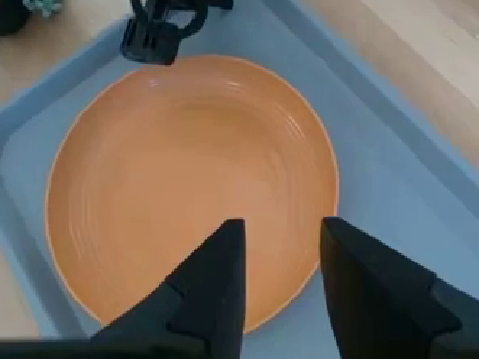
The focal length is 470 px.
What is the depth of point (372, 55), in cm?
43.8
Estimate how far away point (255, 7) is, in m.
0.48
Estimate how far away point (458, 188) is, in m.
0.38
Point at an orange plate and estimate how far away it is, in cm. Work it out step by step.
Location: (197, 148)
Edge pixels: (49, 182), (336, 200)
Apparent size = √((336 - 49)² + (200 - 182)²) = 288 px
Real size ≈ 24.7 cm
Depth = focal length × real size / apparent size = 470 × 24.7 / 288 = 40.3 cm
